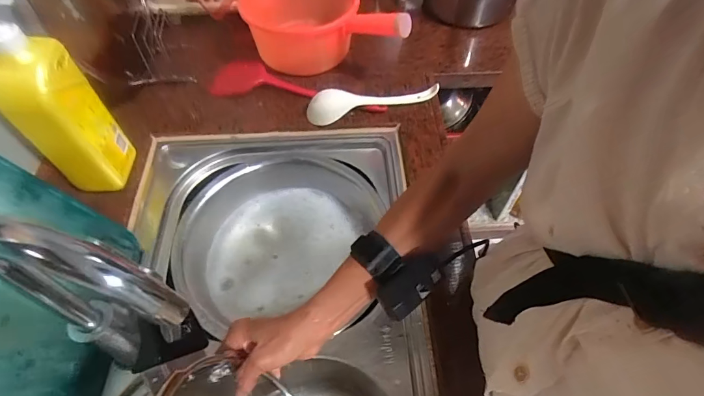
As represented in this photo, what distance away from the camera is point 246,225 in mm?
692

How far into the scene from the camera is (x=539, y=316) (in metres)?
0.32

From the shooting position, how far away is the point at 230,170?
67.4 centimetres

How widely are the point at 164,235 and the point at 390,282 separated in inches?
15.64

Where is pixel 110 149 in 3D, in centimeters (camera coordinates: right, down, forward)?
(-35.2, -7.1, 57.8)

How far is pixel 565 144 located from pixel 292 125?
1.719ft

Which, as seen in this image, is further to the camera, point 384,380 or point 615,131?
point 384,380

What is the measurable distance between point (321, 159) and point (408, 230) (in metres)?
0.31

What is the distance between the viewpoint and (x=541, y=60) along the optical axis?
25.7 cm

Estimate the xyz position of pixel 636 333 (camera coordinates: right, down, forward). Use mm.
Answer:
(166, 79, 231)

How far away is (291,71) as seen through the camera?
74.9 cm

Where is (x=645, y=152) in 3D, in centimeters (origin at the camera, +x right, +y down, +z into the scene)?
(14.2, -2.2, 19.1)

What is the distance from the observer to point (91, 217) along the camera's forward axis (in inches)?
19.75

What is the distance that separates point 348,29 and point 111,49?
1.358 ft

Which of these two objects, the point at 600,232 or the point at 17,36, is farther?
the point at 17,36

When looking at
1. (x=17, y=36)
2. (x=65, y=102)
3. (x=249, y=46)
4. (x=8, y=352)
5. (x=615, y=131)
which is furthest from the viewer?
(x=249, y=46)

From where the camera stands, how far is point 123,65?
2.363 feet

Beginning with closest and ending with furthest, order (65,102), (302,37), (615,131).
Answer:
(615,131) → (65,102) → (302,37)

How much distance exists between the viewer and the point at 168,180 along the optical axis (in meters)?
0.66

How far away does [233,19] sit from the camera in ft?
2.76

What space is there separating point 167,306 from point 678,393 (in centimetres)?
29.2

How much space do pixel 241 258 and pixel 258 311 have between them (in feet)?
0.31

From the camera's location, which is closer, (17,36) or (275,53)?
(17,36)
